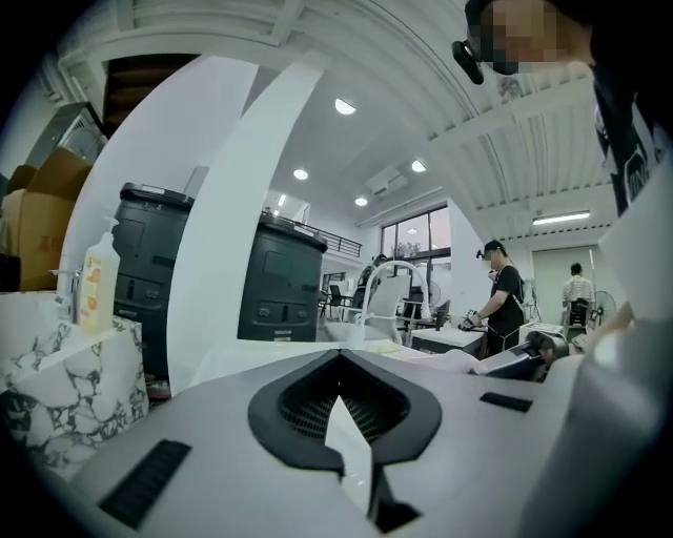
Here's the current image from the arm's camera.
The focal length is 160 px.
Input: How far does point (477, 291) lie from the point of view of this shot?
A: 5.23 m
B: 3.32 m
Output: B
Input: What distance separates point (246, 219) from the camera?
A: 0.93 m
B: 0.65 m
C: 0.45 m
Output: C
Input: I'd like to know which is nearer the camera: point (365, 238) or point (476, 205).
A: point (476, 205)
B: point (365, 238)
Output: A
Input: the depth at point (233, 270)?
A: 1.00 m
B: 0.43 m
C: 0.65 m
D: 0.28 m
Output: B
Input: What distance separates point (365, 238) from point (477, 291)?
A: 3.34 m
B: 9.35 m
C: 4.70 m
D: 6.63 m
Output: C
